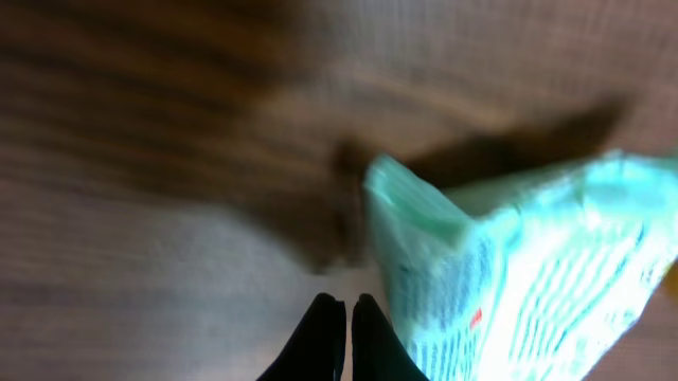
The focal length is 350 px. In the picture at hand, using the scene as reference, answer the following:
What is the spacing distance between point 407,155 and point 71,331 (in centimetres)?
10.7

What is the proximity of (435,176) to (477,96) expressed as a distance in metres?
0.022

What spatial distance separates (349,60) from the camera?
2.84 inches

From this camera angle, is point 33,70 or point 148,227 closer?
point 33,70

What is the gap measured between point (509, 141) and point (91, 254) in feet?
0.364

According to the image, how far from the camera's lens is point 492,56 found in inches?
3.04

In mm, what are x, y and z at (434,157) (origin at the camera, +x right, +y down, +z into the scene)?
(24, -9, 89)

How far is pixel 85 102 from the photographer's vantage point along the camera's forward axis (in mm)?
67

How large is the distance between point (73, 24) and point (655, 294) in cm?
21.7

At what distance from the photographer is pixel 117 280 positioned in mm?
91

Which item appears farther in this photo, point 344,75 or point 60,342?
point 60,342

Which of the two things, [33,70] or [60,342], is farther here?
[60,342]

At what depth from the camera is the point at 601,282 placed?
9.7 cm

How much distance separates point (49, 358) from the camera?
10.1 centimetres

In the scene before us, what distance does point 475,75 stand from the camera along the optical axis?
0.079 m

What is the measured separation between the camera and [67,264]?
8.6cm

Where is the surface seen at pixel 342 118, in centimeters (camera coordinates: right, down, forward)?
(0.1, -1.7, 7.9)
